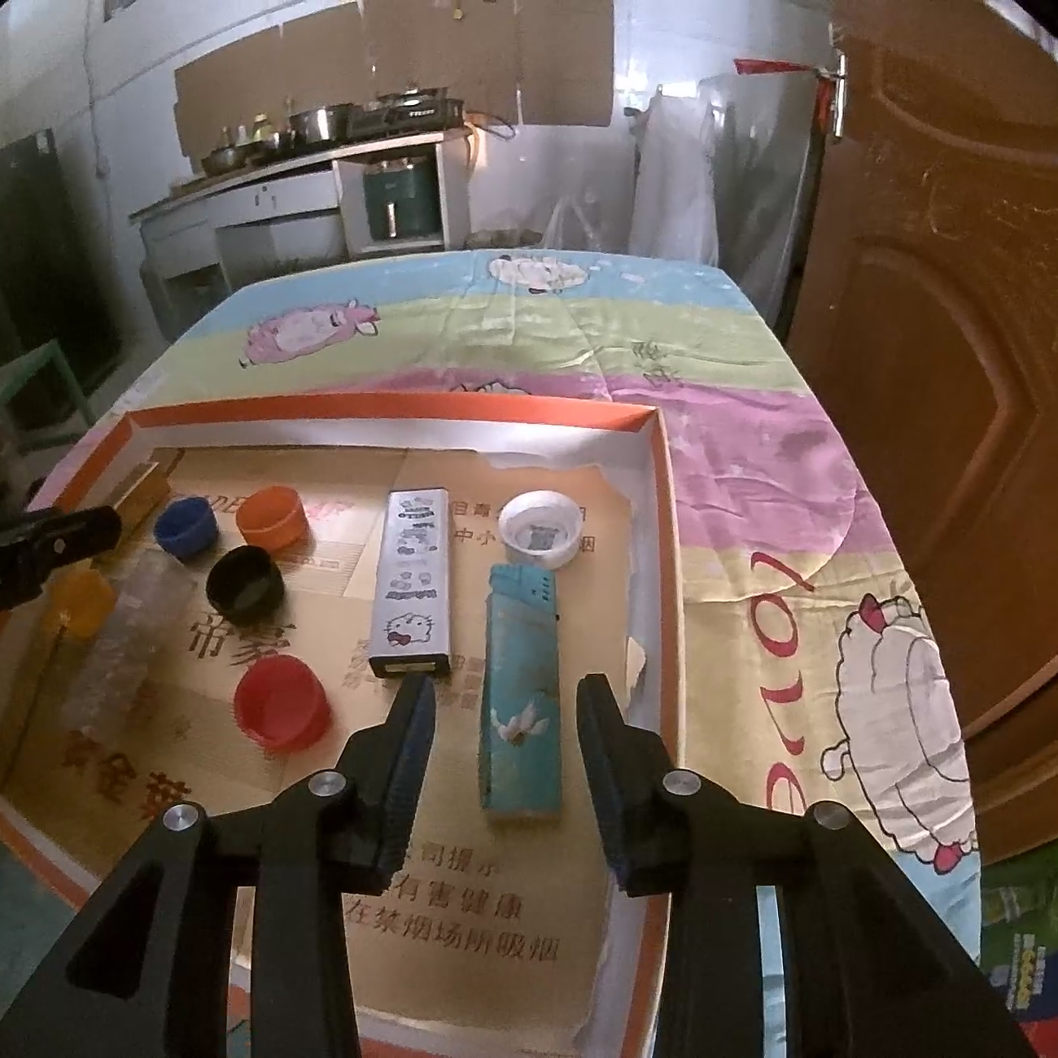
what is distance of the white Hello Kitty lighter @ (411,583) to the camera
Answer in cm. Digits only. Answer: 16
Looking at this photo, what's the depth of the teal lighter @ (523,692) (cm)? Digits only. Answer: 14
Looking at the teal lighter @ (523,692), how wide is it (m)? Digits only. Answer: 0.02
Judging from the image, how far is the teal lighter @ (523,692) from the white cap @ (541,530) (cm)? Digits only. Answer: 6
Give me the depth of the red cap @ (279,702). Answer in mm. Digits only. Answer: 141
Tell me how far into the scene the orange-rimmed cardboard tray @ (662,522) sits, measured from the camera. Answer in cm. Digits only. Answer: 17
